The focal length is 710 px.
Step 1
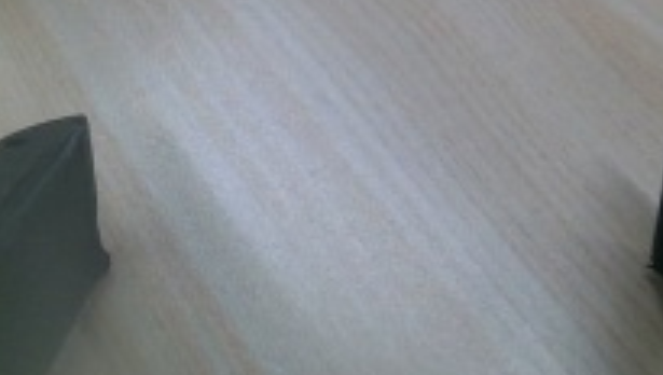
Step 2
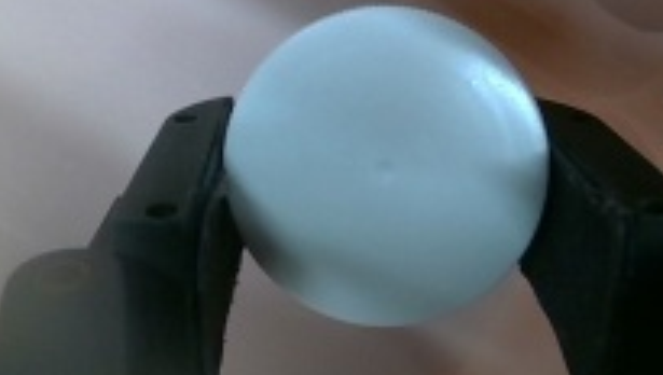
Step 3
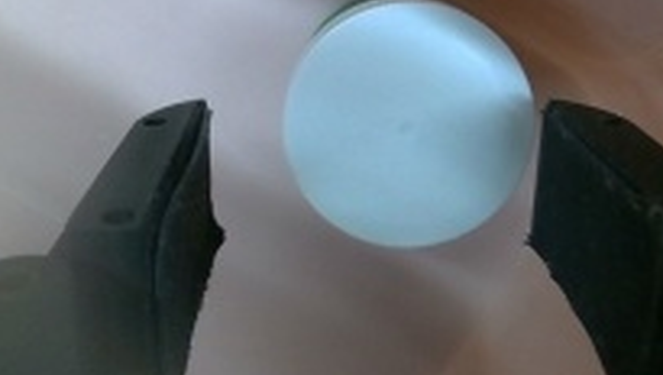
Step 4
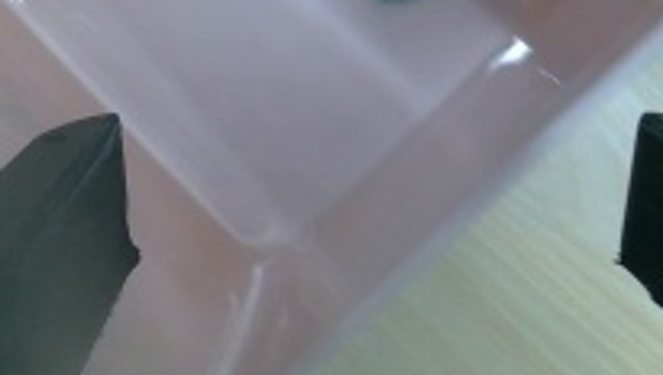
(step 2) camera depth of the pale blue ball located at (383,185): 9 cm
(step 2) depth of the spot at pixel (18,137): 16 cm
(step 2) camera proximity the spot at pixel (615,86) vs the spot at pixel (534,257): the spot at pixel (534,257)
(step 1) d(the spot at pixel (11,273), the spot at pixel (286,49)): 6 cm
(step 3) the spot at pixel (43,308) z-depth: 6 cm
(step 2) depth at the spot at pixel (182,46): 15 cm
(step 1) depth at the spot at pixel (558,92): 11 cm
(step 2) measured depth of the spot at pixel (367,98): 9 cm
